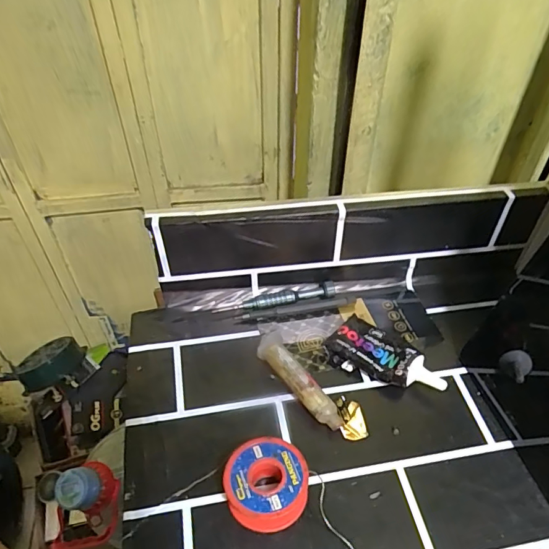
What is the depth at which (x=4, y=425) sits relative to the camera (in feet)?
3.624

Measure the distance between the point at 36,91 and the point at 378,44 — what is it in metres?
0.562

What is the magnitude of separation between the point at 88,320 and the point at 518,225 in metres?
1.027

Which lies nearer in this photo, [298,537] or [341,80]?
[298,537]

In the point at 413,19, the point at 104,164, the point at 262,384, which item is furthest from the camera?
the point at 104,164

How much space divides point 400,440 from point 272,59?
77.0cm

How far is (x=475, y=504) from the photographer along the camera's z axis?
289mm

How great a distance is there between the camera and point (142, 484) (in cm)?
30.1

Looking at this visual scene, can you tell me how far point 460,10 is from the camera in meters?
0.717

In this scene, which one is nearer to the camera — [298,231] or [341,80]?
[298,231]

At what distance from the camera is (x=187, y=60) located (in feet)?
2.795

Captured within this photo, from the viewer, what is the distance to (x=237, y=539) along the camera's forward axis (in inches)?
10.82

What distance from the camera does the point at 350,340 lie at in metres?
0.379

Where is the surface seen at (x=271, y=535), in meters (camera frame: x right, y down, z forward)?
(-0.002, 0.170, 0.277)

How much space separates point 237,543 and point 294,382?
0.120 meters

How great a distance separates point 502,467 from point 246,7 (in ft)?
2.679

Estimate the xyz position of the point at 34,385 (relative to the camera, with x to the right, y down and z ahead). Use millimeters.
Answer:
(-570, 273, 1096)

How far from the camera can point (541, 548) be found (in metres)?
0.266

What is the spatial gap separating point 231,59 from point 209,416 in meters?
0.730

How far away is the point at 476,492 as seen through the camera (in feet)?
0.969

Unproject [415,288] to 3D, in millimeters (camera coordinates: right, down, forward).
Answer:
(143, 16, 456)

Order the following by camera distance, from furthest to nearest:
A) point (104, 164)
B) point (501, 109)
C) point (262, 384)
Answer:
point (104, 164) > point (501, 109) > point (262, 384)

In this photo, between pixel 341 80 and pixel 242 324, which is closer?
pixel 242 324
